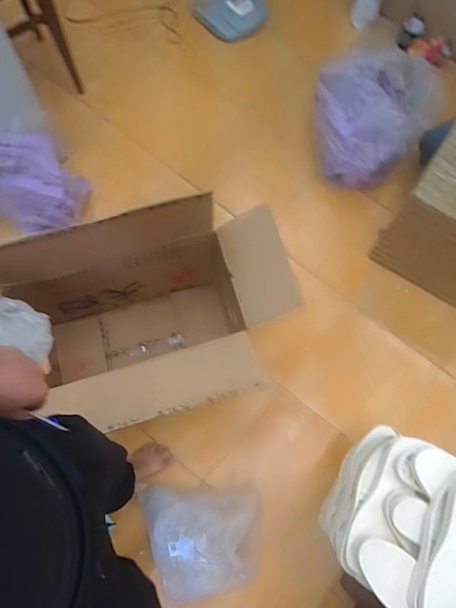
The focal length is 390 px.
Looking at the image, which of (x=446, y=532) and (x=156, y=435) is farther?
(x=156, y=435)

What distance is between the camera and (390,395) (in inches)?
49.46

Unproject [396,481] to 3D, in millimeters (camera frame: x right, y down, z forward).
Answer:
(355, 373, 764)

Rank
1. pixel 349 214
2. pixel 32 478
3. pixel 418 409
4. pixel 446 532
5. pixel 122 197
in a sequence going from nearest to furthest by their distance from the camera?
pixel 32 478 < pixel 446 532 < pixel 418 409 < pixel 349 214 < pixel 122 197

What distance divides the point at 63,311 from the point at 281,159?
95.4cm

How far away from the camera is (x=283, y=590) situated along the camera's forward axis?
0.966 meters

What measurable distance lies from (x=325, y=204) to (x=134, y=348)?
2.817ft

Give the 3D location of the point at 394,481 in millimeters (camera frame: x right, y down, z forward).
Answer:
(351, 373, 764)

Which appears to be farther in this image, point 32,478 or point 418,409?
point 418,409

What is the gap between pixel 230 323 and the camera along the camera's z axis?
49.77 inches

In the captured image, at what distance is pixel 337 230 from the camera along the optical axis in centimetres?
147.1

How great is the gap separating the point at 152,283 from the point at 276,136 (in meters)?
0.776

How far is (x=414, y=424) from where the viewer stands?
1.222m

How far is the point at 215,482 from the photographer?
112.2 cm

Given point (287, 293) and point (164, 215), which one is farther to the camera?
point (287, 293)

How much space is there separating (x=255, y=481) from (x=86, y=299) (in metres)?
0.747

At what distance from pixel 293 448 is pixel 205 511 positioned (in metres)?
0.351

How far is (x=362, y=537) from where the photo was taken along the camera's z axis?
2.404 ft

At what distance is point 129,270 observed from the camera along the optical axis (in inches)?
42.94

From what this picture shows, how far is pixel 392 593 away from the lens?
2.158ft

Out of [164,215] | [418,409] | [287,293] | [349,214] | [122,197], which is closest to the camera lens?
[164,215]

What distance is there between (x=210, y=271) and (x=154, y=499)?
0.690 m

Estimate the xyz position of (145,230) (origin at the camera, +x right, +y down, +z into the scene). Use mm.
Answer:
(-199, -168, 988)
